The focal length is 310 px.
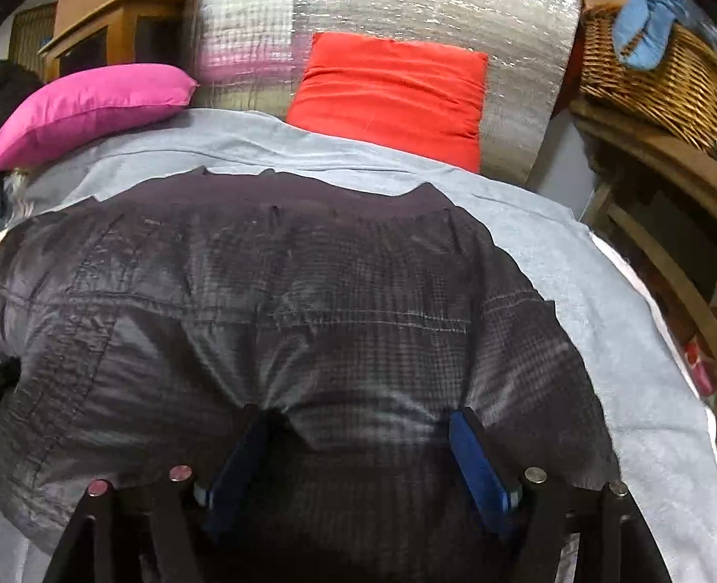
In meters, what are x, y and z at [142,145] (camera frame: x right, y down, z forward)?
(-0.321, -0.232, 0.356)

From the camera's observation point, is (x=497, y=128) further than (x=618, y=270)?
Yes

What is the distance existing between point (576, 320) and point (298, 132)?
0.468 m

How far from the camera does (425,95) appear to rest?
21.73 inches

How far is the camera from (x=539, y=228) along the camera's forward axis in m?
0.394

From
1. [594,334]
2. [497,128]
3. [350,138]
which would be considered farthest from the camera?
[497,128]

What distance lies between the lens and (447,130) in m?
0.549

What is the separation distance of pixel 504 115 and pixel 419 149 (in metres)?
0.337

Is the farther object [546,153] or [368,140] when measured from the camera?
[546,153]

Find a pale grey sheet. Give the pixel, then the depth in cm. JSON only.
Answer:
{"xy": [606, 326], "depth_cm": 24.7}

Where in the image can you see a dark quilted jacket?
[271, 316]

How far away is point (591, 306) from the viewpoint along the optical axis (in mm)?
271

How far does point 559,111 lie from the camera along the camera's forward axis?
61.0cm

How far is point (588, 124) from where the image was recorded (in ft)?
1.625

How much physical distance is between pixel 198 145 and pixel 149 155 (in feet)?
0.252

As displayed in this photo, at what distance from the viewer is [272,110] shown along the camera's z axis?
0.751 m

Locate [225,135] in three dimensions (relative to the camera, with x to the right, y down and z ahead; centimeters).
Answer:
(-19.5, -23.7, 39.8)

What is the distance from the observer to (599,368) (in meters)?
0.201

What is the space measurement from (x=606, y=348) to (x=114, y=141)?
70.1cm
